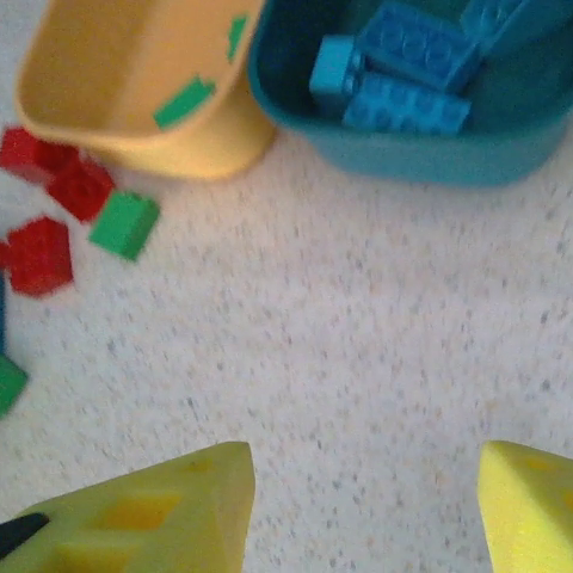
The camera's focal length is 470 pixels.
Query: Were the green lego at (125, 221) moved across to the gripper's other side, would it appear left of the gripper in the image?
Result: no
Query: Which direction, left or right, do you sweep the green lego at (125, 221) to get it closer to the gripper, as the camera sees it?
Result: right
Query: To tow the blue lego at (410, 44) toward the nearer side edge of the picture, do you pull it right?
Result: yes
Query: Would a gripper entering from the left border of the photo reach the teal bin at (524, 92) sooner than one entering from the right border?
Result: no
